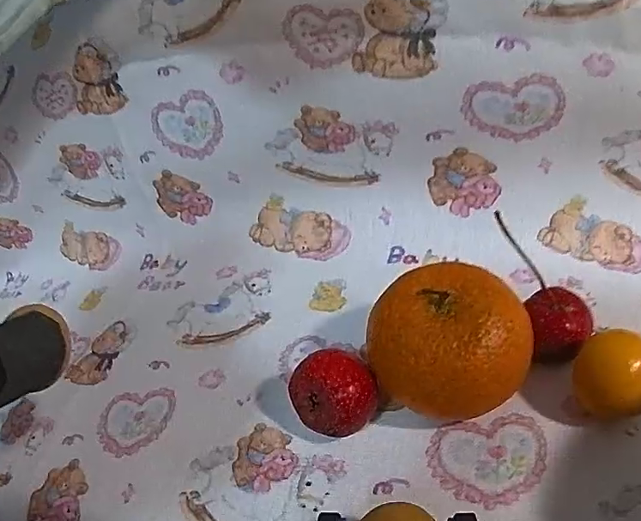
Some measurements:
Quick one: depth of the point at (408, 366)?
14.3 centimetres.
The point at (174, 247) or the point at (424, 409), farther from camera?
The point at (174, 247).
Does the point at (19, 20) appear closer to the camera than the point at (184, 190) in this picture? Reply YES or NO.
YES.
